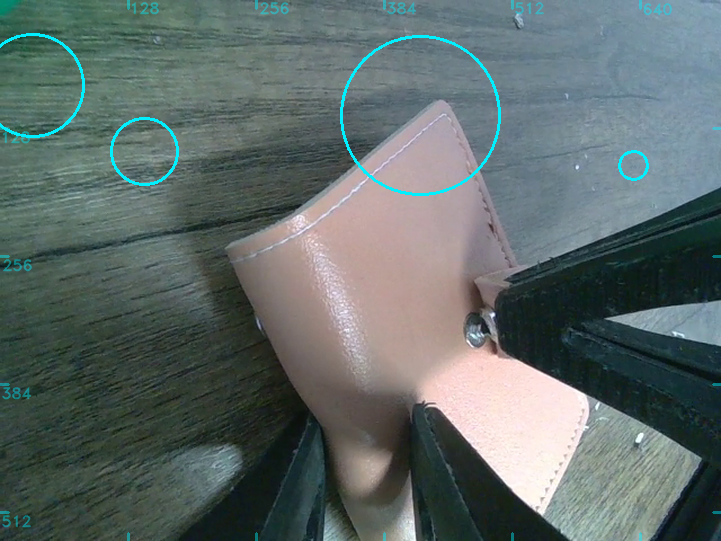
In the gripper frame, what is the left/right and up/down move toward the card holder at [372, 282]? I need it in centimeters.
right 0.1 / up 3.3
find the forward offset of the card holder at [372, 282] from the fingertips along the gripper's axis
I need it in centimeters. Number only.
0.8
